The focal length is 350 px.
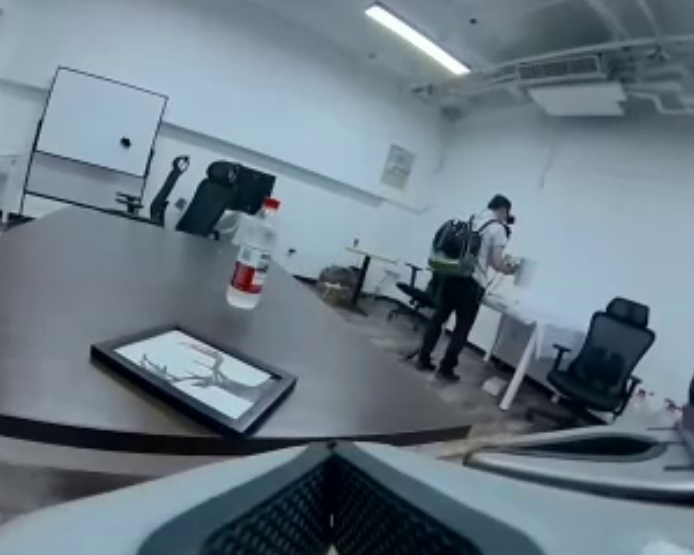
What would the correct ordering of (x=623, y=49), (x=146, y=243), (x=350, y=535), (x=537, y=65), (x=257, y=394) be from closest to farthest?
(x=350, y=535) < (x=257, y=394) < (x=146, y=243) < (x=623, y=49) < (x=537, y=65)

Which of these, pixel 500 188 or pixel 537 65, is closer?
pixel 537 65

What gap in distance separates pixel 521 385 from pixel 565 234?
162.4 cm

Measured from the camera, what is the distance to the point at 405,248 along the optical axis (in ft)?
17.107

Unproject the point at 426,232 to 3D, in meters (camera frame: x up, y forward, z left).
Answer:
(0.659, 5.006, -1.167)

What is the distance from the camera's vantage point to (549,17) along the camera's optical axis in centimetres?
261.9

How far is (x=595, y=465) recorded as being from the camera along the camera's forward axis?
4.55 inches

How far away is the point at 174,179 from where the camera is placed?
2.944 metres

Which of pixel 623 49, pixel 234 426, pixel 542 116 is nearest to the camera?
pixel 234 426

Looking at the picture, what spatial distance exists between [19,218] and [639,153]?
628.3 cm

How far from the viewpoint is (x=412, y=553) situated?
73mm

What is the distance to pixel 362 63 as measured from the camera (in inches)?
161.57

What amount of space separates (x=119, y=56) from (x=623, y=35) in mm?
4795

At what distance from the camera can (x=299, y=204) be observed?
13.988 feet

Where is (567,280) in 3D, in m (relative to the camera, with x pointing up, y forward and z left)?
(-0.040, 3.211, -2.236)

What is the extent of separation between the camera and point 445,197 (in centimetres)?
486.7

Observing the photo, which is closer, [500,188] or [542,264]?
[542,264]

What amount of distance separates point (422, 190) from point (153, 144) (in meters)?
3.641

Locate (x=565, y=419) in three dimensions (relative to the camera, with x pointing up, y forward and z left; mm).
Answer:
(-1116, 2384, -1713)

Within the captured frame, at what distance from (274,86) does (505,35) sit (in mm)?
2649

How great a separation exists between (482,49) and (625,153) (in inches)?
77.51

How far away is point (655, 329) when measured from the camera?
2.435 meters

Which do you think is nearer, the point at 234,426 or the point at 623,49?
the point at 234,426
